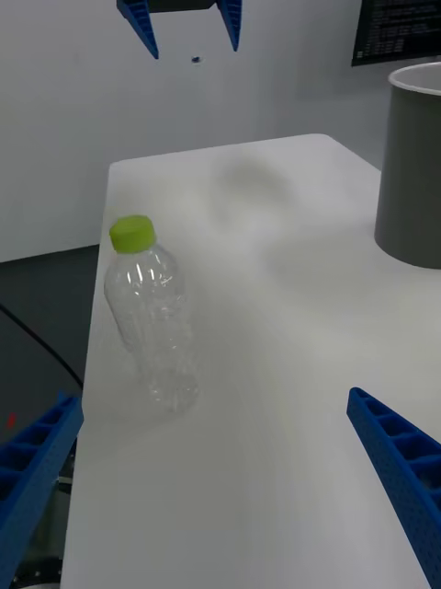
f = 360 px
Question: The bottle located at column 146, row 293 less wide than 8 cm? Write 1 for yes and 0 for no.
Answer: 1

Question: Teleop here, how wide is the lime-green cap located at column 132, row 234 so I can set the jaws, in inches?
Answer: About 1.2 in.

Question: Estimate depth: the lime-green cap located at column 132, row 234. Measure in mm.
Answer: About 248 mm.

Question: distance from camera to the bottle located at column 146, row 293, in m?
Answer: About 0.263 m.

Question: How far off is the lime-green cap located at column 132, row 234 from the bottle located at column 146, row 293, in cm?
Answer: About 4.3 cm.

